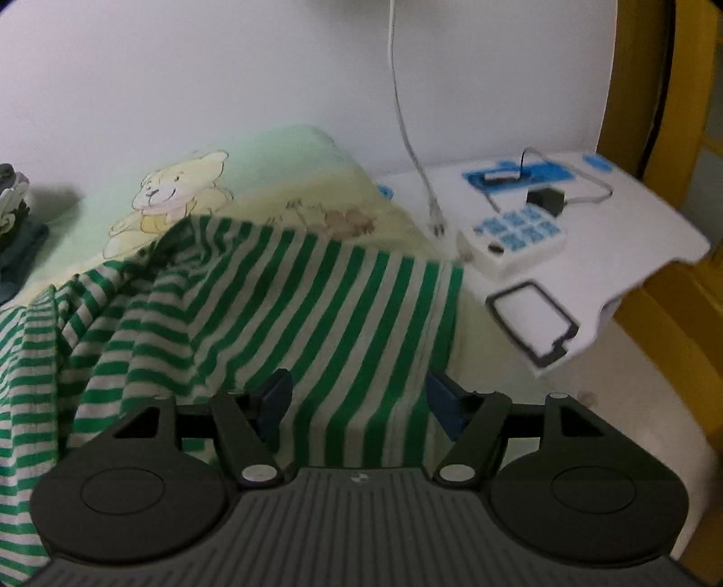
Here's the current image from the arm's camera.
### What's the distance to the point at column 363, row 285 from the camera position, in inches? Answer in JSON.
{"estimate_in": 9.1}

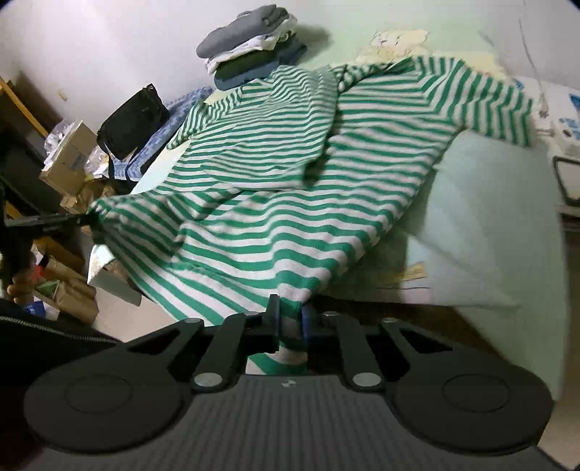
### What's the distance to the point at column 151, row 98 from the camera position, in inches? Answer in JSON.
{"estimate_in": 29.5}

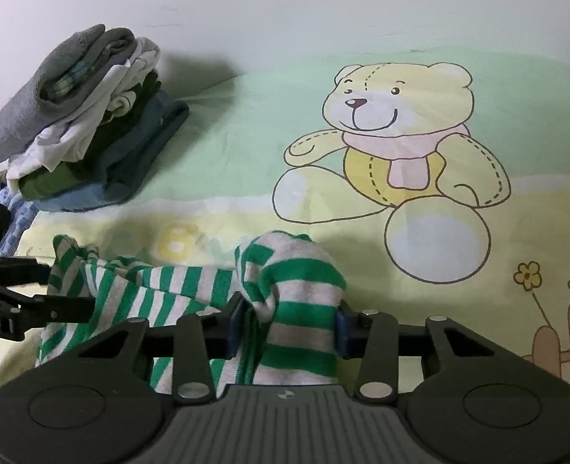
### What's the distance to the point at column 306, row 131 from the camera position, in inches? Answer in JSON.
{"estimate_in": 10.7}

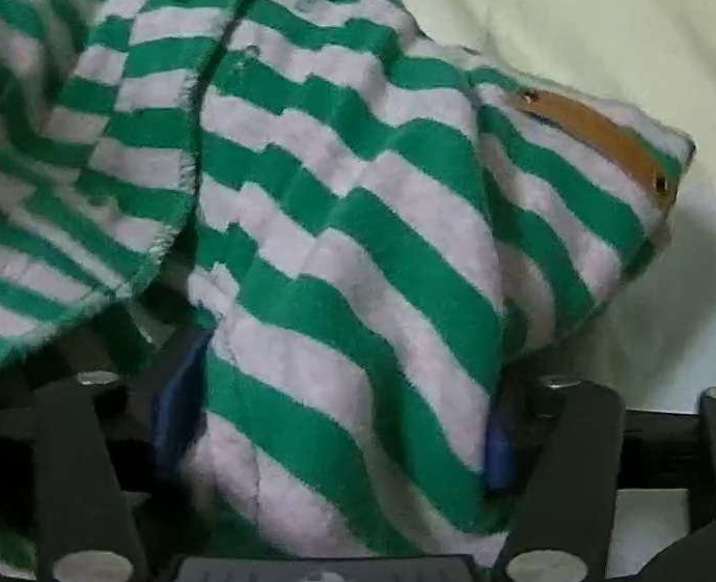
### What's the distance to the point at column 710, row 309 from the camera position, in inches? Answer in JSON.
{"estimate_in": 7.9}

